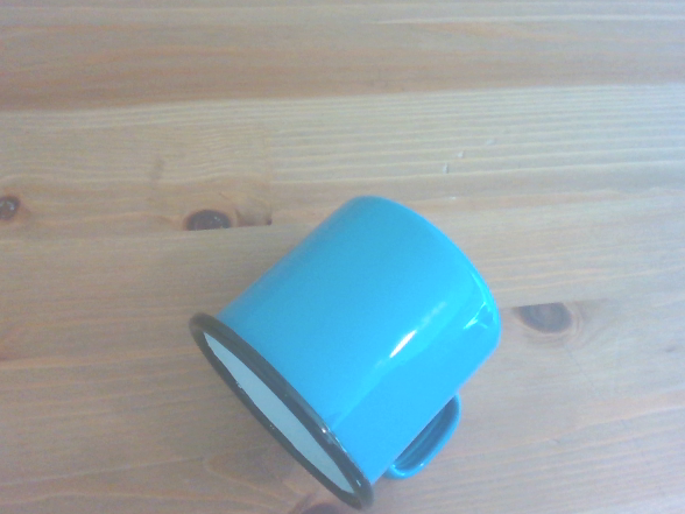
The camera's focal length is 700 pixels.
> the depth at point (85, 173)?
About 29.6 cm
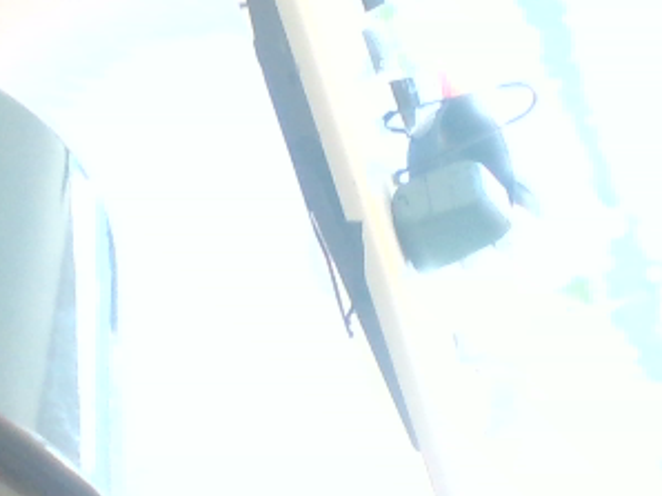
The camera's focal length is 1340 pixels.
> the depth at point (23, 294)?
About 15.8 cm
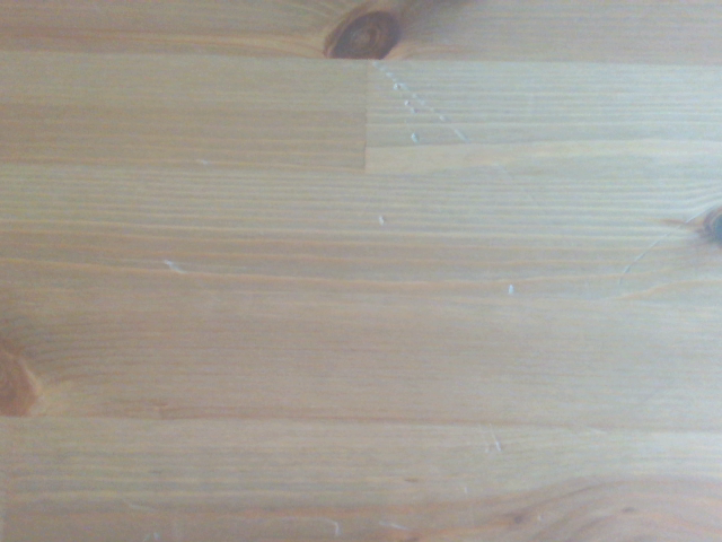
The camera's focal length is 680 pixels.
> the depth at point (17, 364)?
About 24.2 cm
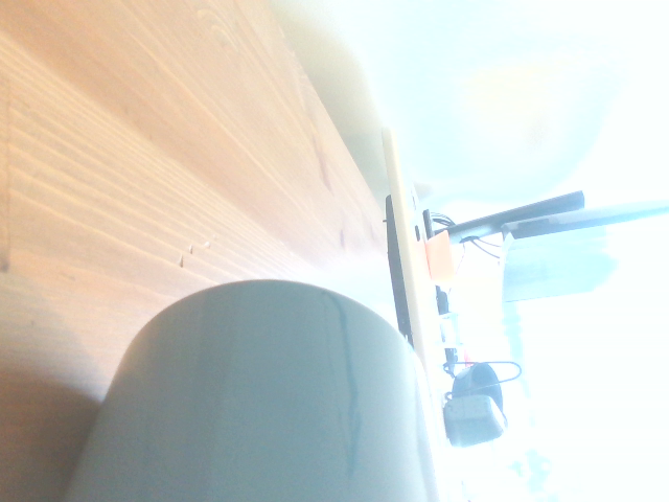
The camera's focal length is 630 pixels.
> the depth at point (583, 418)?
About 243.5 cm
